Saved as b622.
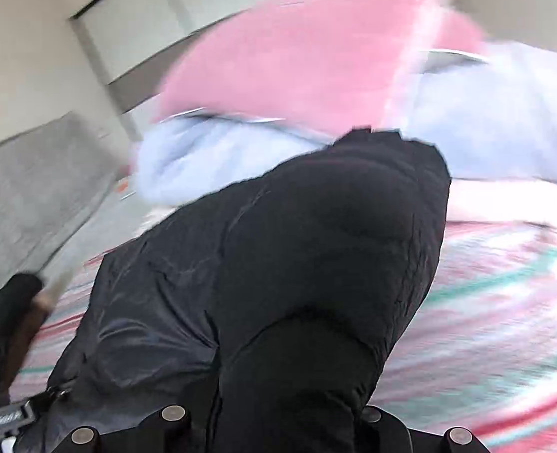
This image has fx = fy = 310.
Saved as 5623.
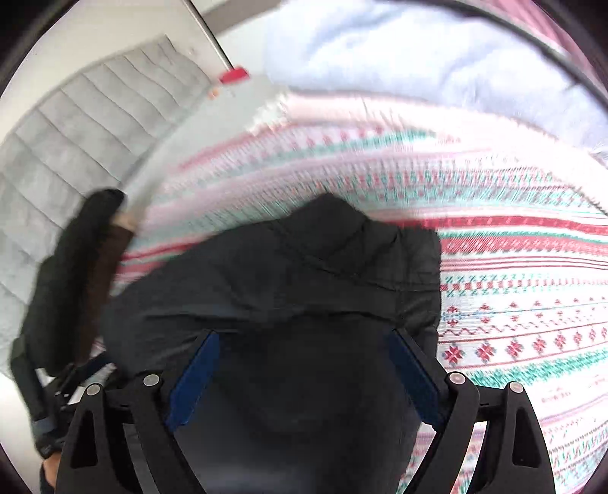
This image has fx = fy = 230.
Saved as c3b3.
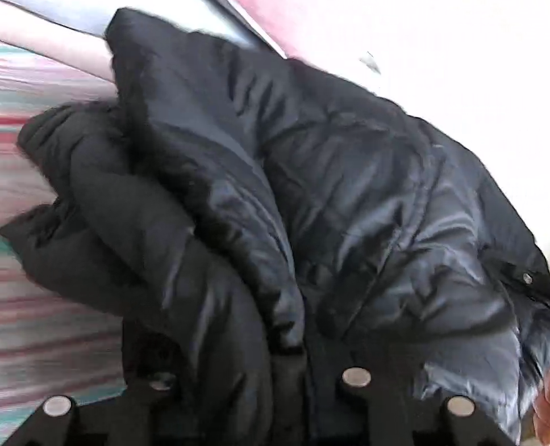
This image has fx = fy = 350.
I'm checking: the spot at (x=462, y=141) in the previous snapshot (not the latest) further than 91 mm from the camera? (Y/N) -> Y.
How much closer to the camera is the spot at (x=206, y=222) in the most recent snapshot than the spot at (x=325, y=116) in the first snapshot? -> 298 mm.
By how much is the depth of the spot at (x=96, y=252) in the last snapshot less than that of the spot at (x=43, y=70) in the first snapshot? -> 1190 mm.
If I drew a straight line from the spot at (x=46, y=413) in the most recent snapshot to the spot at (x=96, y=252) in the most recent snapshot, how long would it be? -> 56 mm.
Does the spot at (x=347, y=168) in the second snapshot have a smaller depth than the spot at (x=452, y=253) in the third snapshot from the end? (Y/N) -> Y.
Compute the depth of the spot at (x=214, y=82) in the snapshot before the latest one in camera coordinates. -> 1060 mm.
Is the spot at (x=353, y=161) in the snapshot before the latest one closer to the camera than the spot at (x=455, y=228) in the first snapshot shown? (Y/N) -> Y.
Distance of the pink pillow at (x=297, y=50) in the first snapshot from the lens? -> 405 mm.
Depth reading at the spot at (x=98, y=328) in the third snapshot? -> 198 mm.
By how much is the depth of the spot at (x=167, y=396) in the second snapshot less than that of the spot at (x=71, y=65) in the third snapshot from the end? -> 1484 mm.
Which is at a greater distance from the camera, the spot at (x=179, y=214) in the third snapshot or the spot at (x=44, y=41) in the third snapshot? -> The spot at (x=44, y=41) in the third snapshot.
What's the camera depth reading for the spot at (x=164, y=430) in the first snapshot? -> 63 mm.
